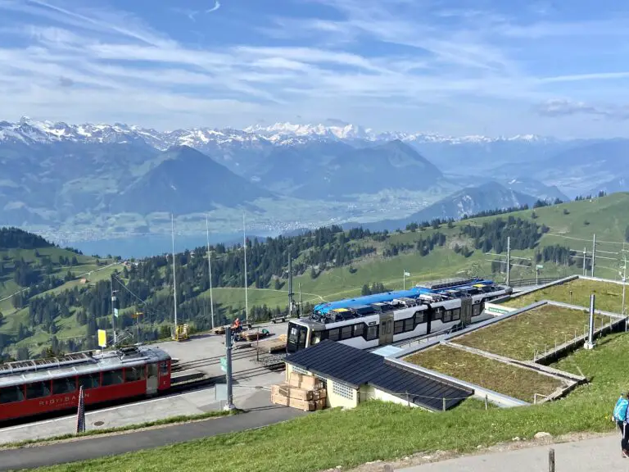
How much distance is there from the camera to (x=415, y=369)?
31.9 meters

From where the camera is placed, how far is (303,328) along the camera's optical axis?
45177 mm

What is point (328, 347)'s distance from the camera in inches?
1519

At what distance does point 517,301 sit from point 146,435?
113 feet

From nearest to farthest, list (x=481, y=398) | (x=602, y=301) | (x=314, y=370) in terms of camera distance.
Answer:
(x=481, y=398) < (x=314, y=370) < (x=602, y=301)

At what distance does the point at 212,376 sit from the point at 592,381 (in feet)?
90.9

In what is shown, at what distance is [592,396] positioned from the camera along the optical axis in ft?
81.9

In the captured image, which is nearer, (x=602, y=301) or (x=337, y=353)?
(x=337, y=353)

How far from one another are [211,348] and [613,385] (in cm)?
3630

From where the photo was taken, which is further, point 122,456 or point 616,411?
point 122,456

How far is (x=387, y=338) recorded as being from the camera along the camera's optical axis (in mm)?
49087

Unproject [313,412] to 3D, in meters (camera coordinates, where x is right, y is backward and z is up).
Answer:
(-0.08, -33.66, -10.19)

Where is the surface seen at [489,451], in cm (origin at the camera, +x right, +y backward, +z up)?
(528, -1775, -652)

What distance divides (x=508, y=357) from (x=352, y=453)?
56.6ft

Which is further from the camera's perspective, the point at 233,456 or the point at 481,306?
the point at 481,306

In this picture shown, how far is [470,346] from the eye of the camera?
120 feet

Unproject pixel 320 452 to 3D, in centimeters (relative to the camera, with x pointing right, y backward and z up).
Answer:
(21, -2060, -765)

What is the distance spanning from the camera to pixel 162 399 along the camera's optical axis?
39832mm

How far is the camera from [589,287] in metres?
55.8

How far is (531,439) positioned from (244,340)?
40493mm

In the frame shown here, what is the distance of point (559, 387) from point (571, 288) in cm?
3014

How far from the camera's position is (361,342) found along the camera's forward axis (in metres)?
47.4

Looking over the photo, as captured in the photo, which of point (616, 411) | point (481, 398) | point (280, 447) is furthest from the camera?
point (481, 398)
